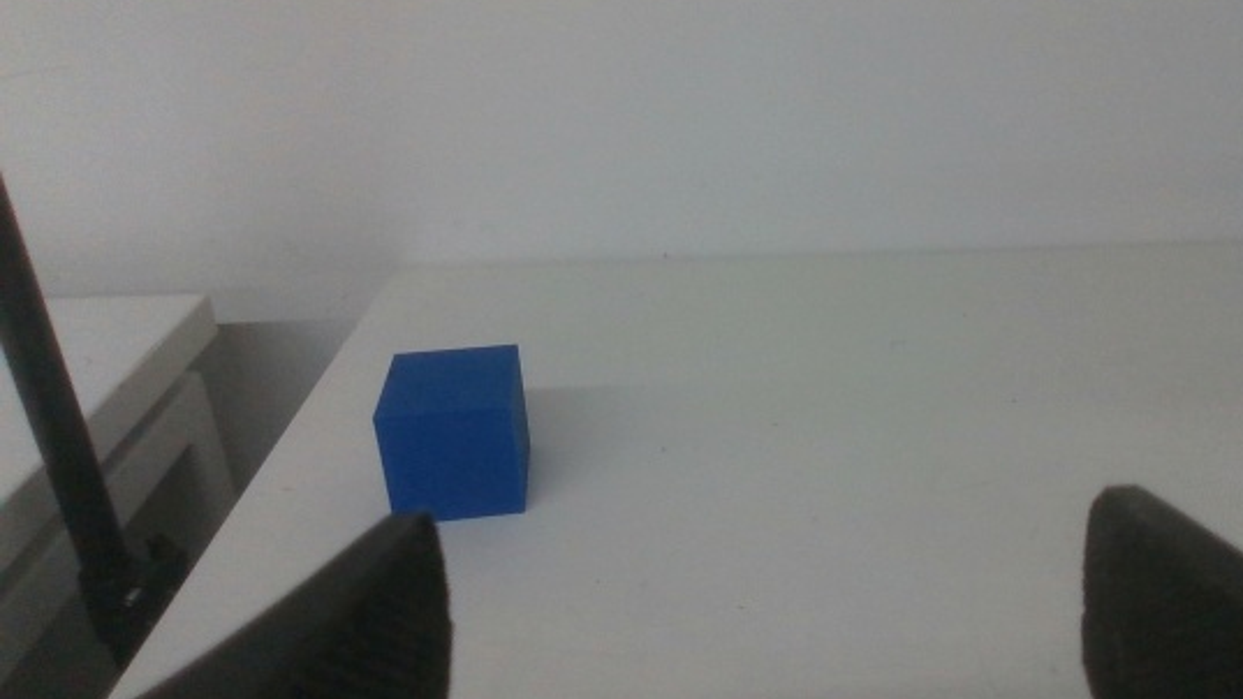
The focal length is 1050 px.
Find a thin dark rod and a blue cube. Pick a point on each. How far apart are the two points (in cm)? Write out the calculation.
Thin dark rod: at (33, 352), depth ≈ 40.2 cm
Blue cube: at (450, 410), depth ≈ 39.6 cm
Offset in the image plane ≈ 16.2 cm
Depth offset = 40.2 − 39.6 = 0.6 cm
Total distance = √(offset in the image plane² + depth offset²) = √(16.2² + 0.6²) = 16.2 cm
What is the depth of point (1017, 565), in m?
0.387
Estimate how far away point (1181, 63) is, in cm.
60.4
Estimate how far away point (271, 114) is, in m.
0.619
